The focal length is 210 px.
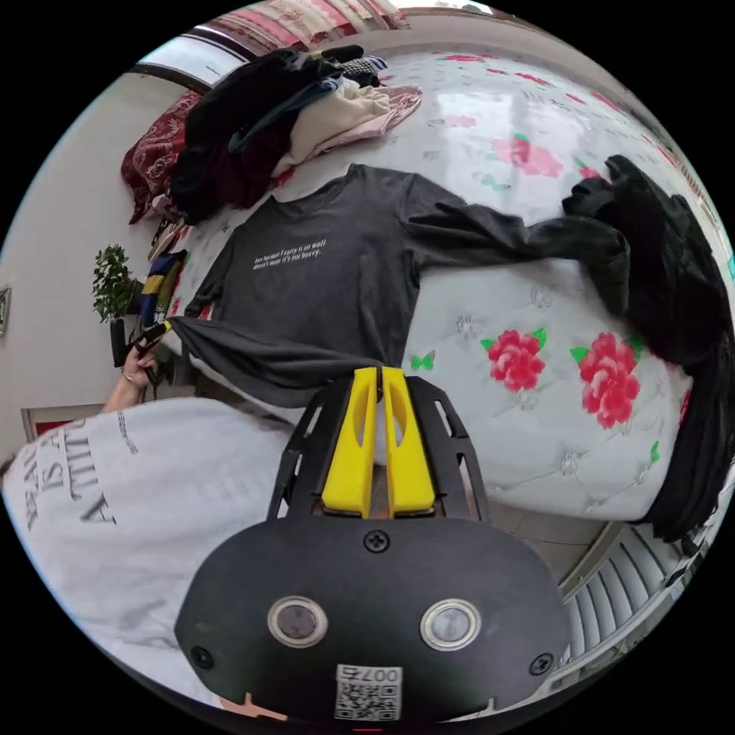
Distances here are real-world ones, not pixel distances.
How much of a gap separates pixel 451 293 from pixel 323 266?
10.00 inches

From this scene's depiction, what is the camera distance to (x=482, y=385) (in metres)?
0.305

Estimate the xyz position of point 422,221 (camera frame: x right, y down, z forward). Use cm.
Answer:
(9.5, -27.0, 31.7)

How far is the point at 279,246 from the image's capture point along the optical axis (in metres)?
0.454

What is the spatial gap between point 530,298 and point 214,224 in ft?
3.732

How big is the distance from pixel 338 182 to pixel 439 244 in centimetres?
33.2

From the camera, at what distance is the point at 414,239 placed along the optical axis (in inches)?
12.99

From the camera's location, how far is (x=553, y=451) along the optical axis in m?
0.254

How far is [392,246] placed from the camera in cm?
34.6

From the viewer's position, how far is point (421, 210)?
325mm

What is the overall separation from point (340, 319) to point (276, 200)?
0.487 metres

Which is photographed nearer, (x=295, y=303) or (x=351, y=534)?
(x=351, y=534)

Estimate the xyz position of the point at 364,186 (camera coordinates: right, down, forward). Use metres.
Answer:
(-0.009, -0.421, 0.372)

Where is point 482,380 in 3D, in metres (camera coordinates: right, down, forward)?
(0.177, 0.008, 0.305)

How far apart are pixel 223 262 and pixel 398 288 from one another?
23.60 inches

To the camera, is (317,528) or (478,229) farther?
(478,229)

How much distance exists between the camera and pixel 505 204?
0.905 ft

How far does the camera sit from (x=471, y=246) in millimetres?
297

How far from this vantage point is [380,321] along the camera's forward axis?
35.7 centimetres

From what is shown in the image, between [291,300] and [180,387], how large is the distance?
183.2 centimetres
